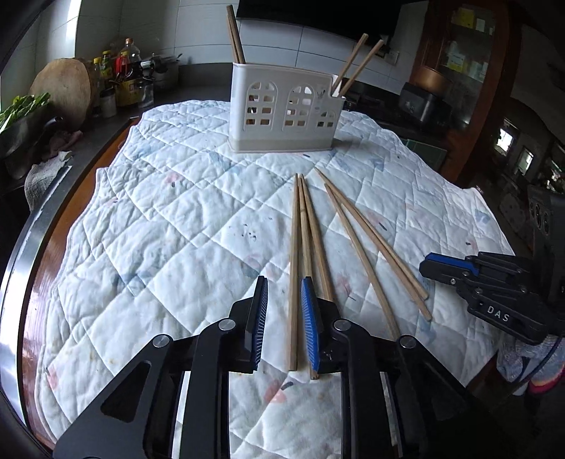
- So how far away from us is the white utensil holder at 284,109 in this picture?
A) 29.7 cm
B) 52.2 cm
C) 91.5 cm
- A
- Are the camera and the quilted cloth at 170,219 separated by more than 30 cm?
A) Yes
B) No
- B
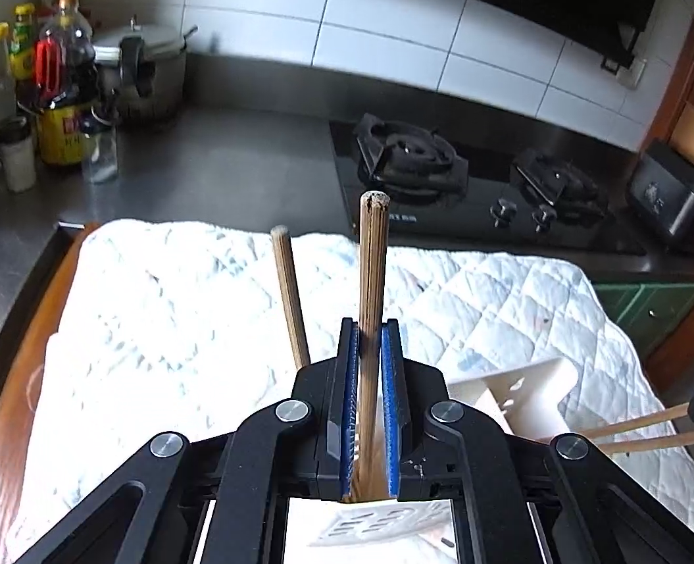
- So how far away from us is the holder at 525,389 in this picture?
A) 27.0 cm
B) 17.3 cm
- A
- Are the camera and point 249,283 separated by more than 110 cm?
A) No
B) Yes
- A
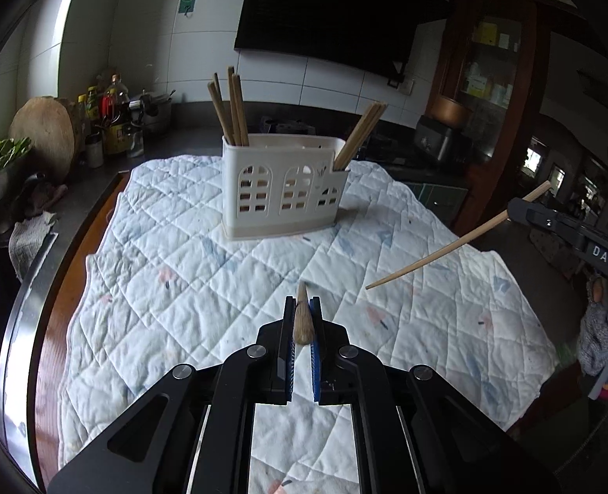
- So how far away from us is point 274,360 in this picture?
A) 14.3 cm
B) 4.2 cm
C) 7.8 cm
D) 2.3 cm
- C
- Are the camera and the quilted white cloth at 191,288 separated by more than 20 cm?
A) No
B) Yes
- B
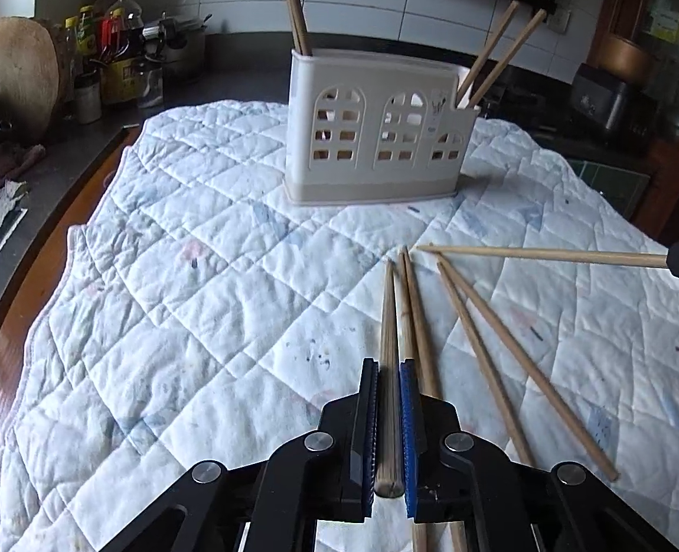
- So how far away from us is the white utensil holder at 379,138 in this picture?
A) 169.0 cm
B) 96.9 cm
C) 31.8 cm
D) 55.5 cm
- C
- Are the camera and the white quilted cloth at 197,309 separated by more than 45 cm?
A) Yes
B) No
- B
